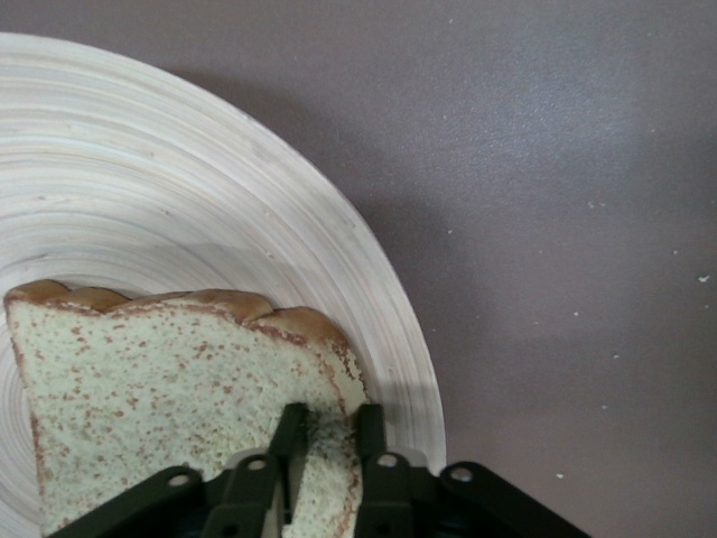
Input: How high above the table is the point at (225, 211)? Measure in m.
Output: approx. 0.032 meters
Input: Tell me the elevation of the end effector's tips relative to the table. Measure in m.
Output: approx. 0.036 meters
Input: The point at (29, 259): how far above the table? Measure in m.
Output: approx. 0.020 meters
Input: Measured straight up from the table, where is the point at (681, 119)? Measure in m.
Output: approx. 0.000 meters
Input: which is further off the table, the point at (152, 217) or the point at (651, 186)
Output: the point at (152, 217)
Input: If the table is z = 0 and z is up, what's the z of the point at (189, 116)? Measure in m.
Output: approx. 0.044 meters
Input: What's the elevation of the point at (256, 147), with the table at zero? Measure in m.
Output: approx. 0.044 meters
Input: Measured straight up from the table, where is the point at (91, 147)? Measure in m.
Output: approx. 0.035 meters
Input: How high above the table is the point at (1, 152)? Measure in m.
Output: approx. 0.034 meters
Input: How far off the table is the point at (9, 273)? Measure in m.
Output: approx. 0.019 meters
